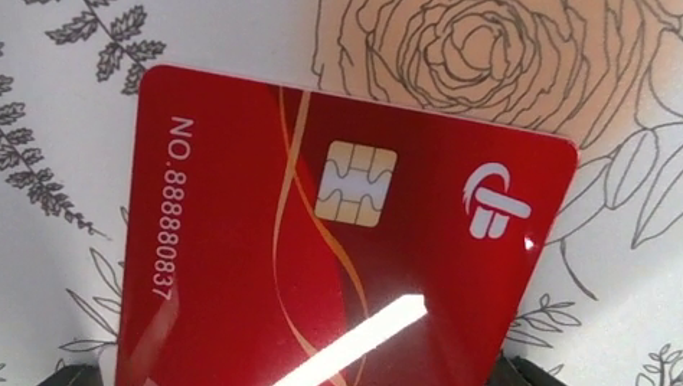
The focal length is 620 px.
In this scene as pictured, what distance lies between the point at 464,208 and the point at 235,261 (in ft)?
0.100

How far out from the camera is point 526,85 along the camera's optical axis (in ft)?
0.244

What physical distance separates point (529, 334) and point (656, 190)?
2.7 cm

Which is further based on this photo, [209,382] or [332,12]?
[209,382]

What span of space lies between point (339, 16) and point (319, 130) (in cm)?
1.3

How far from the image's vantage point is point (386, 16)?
6.9cm

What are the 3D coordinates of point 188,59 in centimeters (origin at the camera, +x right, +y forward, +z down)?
(-1.8, 7.0, -1.5)

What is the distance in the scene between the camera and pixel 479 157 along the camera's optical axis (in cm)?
7.7

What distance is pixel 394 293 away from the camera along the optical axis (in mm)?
85

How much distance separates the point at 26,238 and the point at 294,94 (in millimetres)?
41

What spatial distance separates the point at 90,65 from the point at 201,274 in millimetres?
30

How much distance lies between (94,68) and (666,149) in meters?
0.070

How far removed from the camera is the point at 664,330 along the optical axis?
3.69 inches

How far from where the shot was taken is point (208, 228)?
0.079 metres

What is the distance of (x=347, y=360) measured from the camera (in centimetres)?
8.9

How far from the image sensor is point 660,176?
0.081 meters

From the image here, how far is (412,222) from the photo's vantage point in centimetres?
8.0

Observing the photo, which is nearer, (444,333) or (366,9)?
(366,9)

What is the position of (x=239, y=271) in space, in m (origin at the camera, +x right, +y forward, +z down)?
(-0.014, 0.082, 0.010)

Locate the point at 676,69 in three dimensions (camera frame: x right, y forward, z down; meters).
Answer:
(0.039, 0.075, -0.014)
